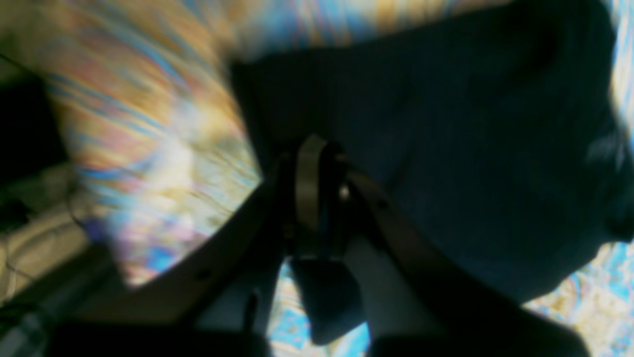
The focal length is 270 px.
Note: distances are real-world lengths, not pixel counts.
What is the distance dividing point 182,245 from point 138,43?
0.409 ft

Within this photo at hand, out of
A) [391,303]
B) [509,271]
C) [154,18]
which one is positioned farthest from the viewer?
[509,271]

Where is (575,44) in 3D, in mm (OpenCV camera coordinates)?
(193, -100, 199)

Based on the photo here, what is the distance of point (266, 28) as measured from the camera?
166 millimetres

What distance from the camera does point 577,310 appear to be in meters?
0.231

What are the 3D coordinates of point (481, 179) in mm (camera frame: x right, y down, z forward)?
(119, 0, 197)

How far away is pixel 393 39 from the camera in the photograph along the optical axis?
18.3cm

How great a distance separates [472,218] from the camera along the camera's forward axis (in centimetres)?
20.0

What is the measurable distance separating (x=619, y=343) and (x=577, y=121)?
219mm

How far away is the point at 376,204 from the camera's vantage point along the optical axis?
0.262 feet

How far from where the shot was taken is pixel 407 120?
7.16 inches

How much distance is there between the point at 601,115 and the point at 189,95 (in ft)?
0.967

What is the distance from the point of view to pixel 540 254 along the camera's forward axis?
21.3cm

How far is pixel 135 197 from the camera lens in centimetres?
17.0

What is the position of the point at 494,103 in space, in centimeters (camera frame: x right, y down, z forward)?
(12.7, -5.4, 19.5)

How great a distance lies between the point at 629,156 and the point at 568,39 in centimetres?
10.6

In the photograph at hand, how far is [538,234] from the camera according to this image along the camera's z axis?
0.210 metres

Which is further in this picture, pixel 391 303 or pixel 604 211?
pixel 604 211

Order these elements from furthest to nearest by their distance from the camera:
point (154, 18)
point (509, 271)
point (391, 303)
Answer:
point (509, 271) > point (154, 18) > point (391, 303)

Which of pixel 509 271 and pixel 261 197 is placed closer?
pixel 261 197

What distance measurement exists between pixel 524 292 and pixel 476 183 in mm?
103

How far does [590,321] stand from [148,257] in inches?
14.27
